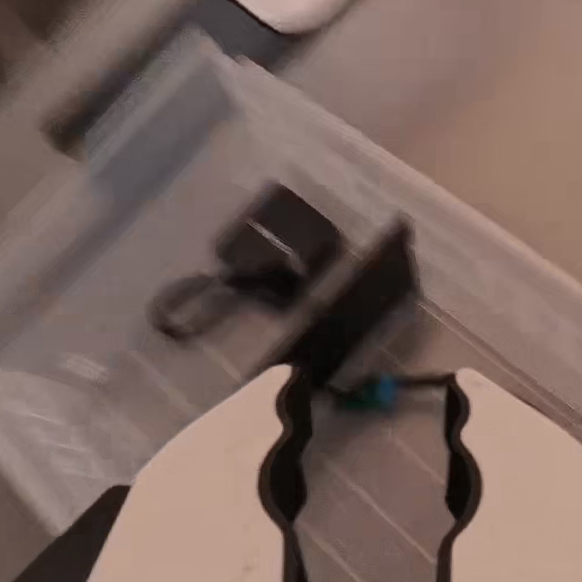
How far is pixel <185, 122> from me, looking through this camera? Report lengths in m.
The depth is 0.364 m.
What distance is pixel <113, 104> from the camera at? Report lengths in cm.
50.0 cm from the camera.
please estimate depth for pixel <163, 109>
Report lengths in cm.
Pixel <163, 109> sits about 34.9 cm away.
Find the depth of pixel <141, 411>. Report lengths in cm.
The camera is 38.1 cm from pixel <141, 411>.
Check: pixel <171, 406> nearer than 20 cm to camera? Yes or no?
no
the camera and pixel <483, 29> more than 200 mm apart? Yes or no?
yes
